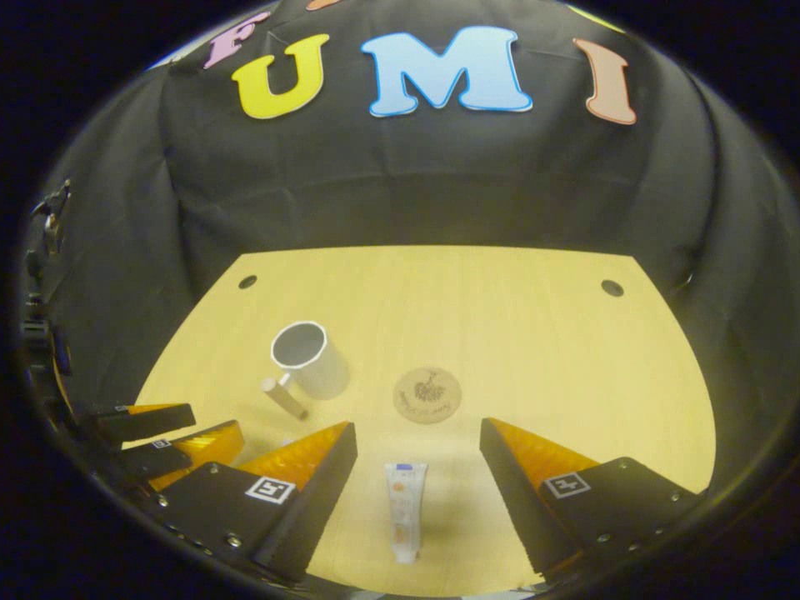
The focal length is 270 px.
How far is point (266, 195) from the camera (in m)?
0.628
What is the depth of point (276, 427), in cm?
30.6
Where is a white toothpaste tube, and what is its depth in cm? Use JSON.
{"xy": [407, 472], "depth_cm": 25.6}
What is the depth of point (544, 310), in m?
0.408
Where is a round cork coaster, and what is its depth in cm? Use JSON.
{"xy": [429, 388], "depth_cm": 33.2}
